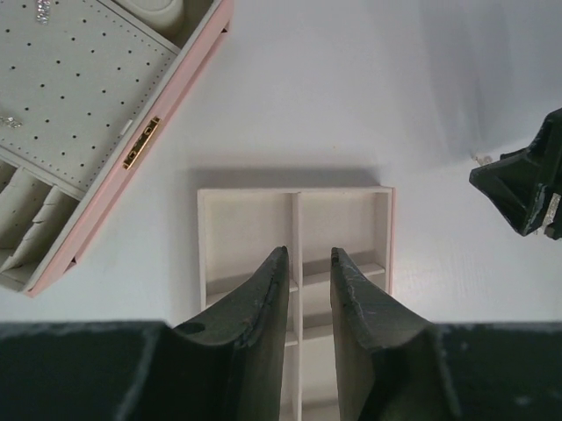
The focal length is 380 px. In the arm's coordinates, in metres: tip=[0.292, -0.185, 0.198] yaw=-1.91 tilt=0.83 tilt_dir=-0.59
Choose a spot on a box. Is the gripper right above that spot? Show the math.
Box: pixel (2, 119)
Going straight down, the gripper lands at: (255, 215)
Gap right in the picture ≈ -0.151 m
Gap up in the picture ≈ 0.065 m
Picture right, in the arm's axes = (cos(yaw), sin(yaw)) = (cos(-1.91), sin(-1.91)) = (-0.333, -0.943)
Picture up, in the arm's axes = (-sin(yaw), cos(yaw)) = (0.943, -0.333)
Move = gap right × picture right + gap up × picture up = -0.151 × (-0.333, -0.943) + 0.065 × (0.943, -0.333) = (0.112, 0.121) m
New position = tip + move = (0.292, -0.185) + (0.112, 0.121) = (0.404, -0.064) m
Distance to move = √(0.112² + 0.121²) = 0.165 m
Lined up (within 0.02 m)? 0.165 ≥ 0.02, so no
